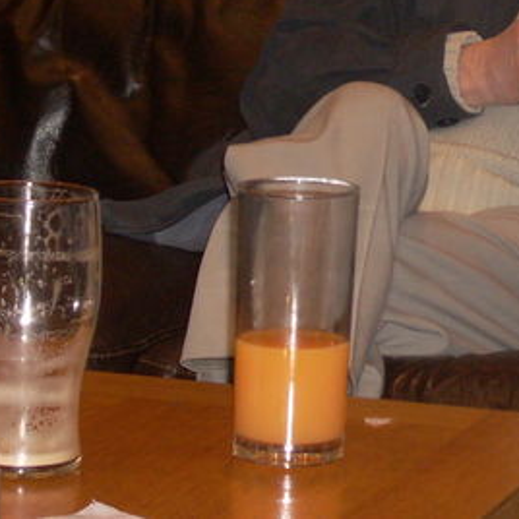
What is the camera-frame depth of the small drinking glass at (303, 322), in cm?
186.8
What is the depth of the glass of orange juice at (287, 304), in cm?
186.8
